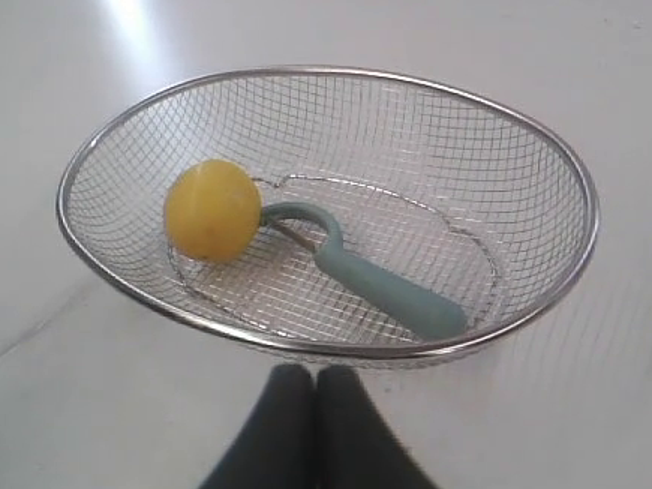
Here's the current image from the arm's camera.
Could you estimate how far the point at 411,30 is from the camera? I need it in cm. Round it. 62
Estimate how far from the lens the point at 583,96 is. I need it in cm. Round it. 52
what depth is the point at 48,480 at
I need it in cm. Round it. 36
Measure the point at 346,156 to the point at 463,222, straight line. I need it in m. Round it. 0.09
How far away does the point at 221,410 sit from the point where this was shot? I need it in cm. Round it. 37
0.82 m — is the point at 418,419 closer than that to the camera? Yes.
